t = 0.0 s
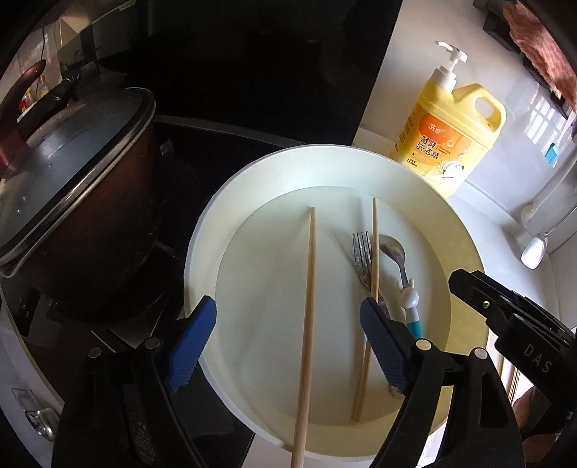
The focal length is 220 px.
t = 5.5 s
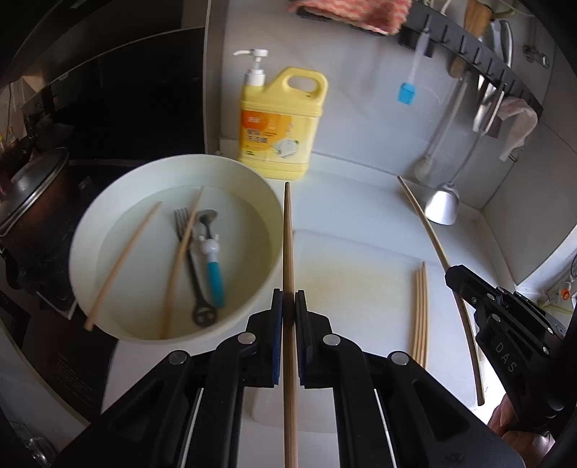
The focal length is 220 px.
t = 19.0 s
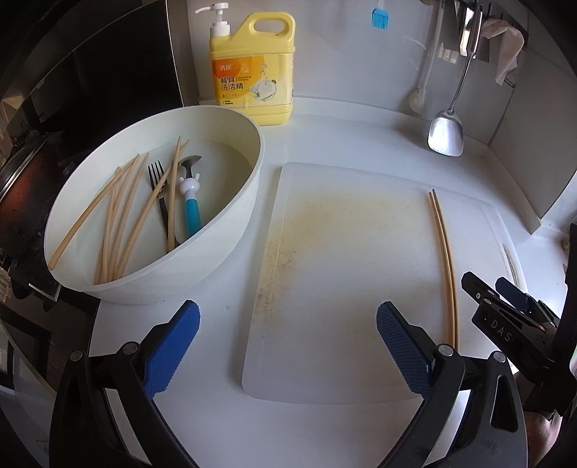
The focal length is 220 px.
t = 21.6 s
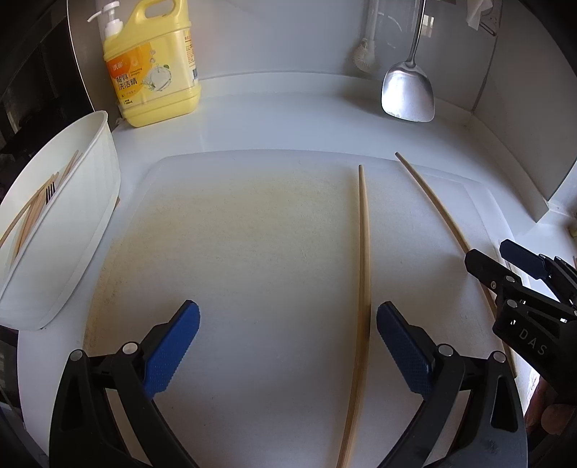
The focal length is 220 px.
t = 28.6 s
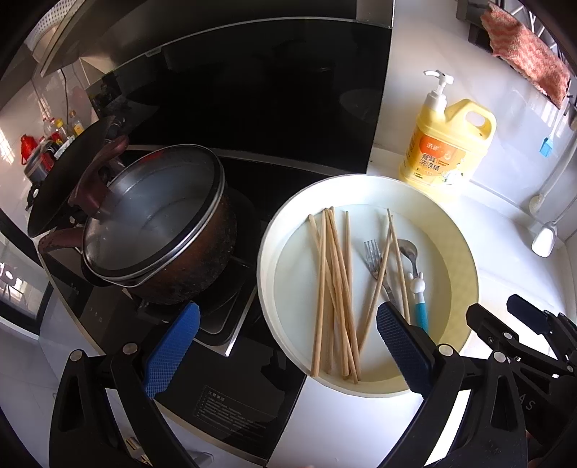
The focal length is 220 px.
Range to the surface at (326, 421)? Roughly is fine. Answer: 8 inches
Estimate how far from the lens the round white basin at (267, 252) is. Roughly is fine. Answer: 10 inches
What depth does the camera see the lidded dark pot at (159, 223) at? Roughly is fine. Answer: 12 inches
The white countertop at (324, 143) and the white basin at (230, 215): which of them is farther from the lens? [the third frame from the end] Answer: the white countertop
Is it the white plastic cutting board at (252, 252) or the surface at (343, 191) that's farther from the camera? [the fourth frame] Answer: the surface at (343, 191)
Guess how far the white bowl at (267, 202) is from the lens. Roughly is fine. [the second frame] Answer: 12 inches
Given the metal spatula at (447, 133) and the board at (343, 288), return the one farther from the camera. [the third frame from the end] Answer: the metal spatula
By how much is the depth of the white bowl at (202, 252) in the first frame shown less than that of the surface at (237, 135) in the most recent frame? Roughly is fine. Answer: 10 inches
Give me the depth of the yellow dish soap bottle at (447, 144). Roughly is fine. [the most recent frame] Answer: 10 inches
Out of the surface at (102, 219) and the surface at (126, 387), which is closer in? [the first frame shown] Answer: the surface at (102, 219)
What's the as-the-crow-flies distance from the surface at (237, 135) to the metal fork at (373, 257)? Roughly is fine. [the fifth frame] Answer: 14 inches
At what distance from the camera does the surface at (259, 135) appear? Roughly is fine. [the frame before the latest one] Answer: 9 inches
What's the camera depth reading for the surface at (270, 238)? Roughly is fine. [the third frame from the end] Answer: 8 inches
